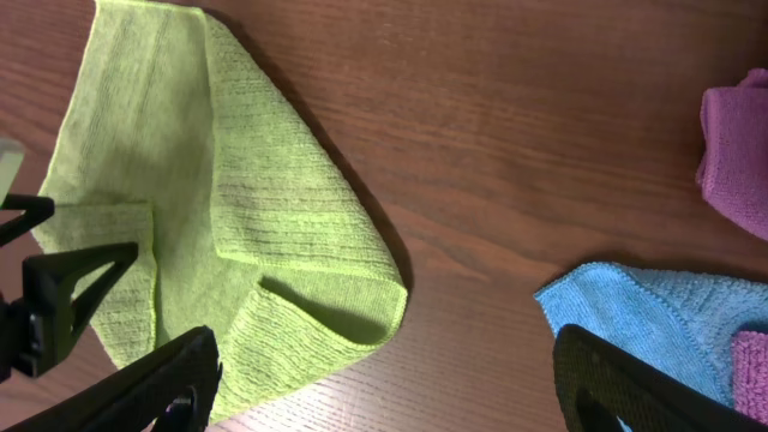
If the robot turns its camera a little to the left, does the blue cloth near (670,316) move toward the middle of the view?
No.

Which way, right or left, should you tell someone standing in front of the camera and facing it to turn so the green cloth near (193,173) is straight ahead?
Right.

